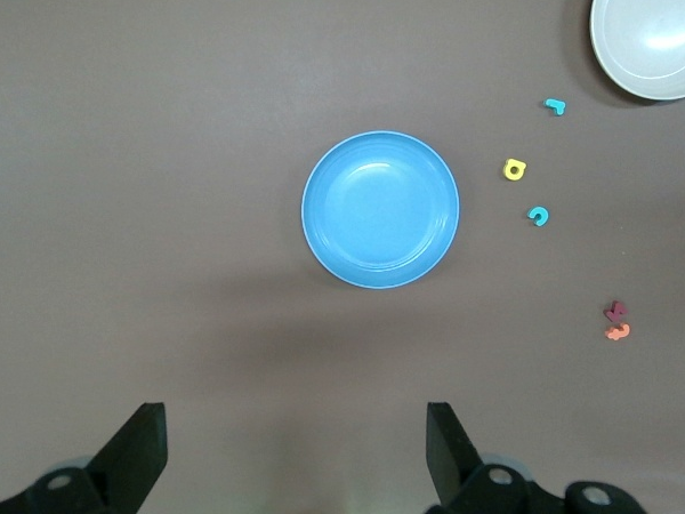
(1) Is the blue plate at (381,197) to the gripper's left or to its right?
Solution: right
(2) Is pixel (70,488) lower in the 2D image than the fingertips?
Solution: yes
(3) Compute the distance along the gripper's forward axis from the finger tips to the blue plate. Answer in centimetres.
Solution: around 40.9 cm
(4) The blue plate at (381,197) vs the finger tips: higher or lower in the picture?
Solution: higher
